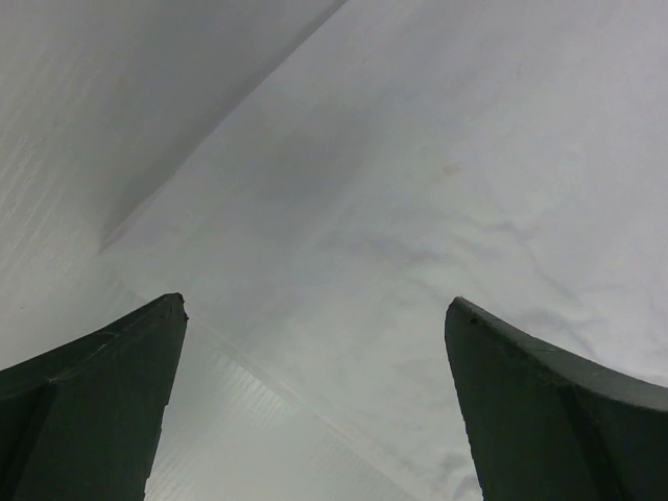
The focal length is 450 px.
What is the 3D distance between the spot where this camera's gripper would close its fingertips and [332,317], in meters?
0.067

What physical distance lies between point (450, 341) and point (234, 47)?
0.131 meters

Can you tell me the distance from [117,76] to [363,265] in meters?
0.127

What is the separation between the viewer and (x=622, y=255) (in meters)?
0.258

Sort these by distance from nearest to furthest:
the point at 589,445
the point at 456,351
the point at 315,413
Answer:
the point at 589,445, the point at 456,351, the point at 315,413

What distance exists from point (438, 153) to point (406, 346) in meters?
0.096

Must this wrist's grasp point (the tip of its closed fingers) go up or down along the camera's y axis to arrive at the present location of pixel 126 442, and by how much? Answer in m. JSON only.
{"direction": "down", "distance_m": 0.026}

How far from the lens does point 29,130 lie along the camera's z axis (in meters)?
0.155

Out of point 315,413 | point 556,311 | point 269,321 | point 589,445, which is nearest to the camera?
point 589,445

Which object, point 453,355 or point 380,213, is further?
point 380,213

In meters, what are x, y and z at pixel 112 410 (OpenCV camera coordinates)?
(-0.049, 0.035, 0.096)

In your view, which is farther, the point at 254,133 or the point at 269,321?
the point at 269,321

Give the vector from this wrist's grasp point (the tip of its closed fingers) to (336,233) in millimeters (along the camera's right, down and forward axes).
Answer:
(9, -27, 53)

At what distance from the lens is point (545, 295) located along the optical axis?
0.819 feet

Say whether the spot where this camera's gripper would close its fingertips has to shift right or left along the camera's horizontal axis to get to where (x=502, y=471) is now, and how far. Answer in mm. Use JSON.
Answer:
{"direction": "right", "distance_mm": 47}

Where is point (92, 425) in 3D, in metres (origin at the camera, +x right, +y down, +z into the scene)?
(-0.049, 0.035, 0.087)

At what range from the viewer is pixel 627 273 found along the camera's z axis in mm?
263

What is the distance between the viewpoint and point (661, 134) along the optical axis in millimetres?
240

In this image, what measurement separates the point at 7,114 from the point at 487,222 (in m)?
0.206

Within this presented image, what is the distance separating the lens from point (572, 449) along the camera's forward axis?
3.03 inches

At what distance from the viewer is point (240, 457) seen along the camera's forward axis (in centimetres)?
22.4

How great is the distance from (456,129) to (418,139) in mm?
19

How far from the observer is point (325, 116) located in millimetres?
185

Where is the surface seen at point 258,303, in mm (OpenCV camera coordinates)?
(-34, 24, 201)

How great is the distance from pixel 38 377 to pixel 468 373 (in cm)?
10.4

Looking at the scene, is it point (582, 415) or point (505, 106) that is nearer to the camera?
point (582, 415)

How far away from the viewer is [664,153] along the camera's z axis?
0.245 meters
